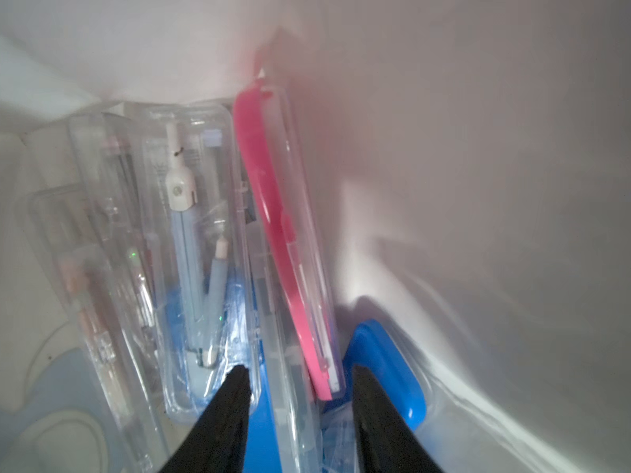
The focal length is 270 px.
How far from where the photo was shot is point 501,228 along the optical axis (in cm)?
10.9

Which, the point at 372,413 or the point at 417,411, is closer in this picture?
the point at 372,413

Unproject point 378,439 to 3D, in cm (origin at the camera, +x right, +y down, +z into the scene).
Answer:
(1.6, 4.7, 6.8)

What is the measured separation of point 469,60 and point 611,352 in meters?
0.11

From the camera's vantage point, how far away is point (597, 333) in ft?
0.34

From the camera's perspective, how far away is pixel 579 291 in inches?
3.97

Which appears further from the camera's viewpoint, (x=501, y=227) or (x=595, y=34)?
(x=501, y=227)

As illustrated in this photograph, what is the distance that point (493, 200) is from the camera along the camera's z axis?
0.11 meters

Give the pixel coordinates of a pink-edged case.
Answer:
(280, 245)

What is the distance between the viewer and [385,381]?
0.13 m

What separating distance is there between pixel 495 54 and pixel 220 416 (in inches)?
5.23

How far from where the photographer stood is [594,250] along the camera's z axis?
94 millimetres

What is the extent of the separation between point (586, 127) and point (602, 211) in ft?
0.08

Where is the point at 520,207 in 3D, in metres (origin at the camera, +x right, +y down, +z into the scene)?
(0.076, -0.010, 0.103)

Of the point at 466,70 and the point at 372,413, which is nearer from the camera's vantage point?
the point at 372,413

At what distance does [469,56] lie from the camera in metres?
0.10

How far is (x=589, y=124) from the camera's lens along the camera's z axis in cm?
8.3

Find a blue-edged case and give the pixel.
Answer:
(387,365)

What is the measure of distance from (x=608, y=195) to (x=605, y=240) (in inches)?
0.56
